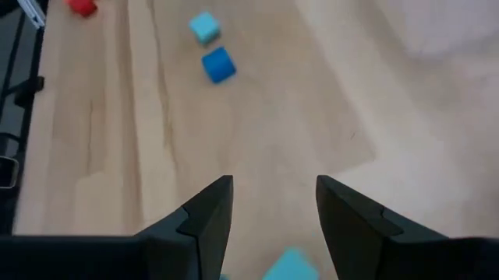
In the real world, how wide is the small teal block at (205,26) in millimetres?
approximately 32 millimeters

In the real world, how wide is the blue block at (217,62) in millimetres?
approximately 31 millimeters

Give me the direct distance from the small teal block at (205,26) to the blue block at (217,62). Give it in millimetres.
approximately 67 millimeters

